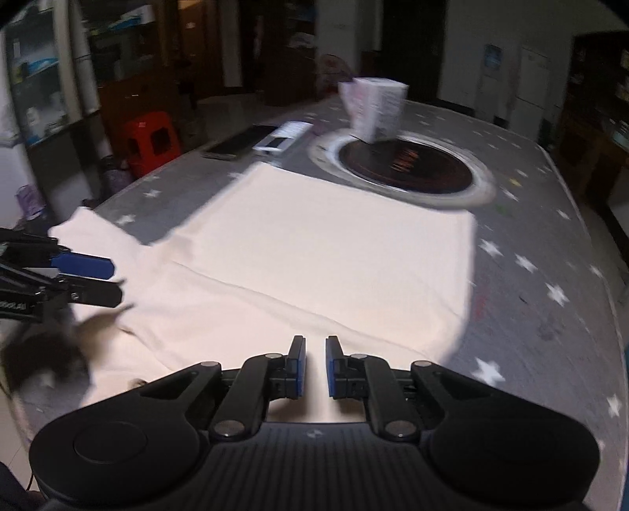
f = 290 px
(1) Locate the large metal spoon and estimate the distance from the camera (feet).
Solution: can't see any large metal spoon
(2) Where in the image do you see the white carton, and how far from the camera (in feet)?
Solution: [376, 108], 1.5 ft
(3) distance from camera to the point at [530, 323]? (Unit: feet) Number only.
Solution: 0.7
